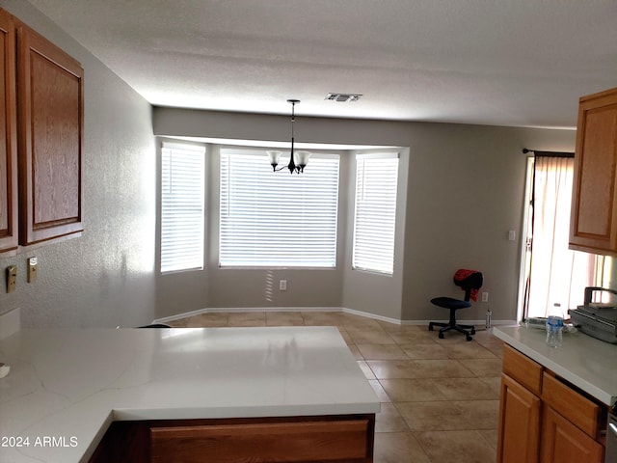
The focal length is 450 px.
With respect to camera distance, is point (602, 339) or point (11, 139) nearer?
point (11, 139)

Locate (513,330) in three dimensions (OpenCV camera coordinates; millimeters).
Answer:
(1146, 553, 2490)

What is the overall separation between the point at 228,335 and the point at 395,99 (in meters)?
2.83

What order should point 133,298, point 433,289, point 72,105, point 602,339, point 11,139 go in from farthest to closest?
point 433,289
point 133,298
point 602,339
point 72,105
point 11,139

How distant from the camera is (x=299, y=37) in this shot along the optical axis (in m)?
2.51

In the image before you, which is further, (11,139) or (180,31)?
(180,31)

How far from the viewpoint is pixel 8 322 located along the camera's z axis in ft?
6.65

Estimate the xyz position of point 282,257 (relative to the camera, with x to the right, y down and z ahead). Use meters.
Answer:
(-0.34, 0.34, 6.01)

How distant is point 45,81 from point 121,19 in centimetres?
101

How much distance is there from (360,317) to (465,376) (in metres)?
1.93

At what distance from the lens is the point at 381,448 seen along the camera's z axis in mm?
2861

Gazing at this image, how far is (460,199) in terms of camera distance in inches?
215

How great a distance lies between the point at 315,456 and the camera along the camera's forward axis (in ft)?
5.09

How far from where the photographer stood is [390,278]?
5.61 meters

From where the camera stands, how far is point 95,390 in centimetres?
154

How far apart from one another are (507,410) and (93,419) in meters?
2.05

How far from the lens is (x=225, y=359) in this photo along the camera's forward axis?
1857 mm

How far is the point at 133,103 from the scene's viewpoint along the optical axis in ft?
13.4

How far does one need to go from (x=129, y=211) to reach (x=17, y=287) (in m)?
1.94

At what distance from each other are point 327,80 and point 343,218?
2.81 metres

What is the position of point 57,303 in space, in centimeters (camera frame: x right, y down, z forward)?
(-144, 41, 255)

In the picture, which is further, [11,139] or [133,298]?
[133,298]

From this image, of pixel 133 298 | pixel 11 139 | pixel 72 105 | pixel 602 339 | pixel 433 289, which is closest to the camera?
pixel 11 139
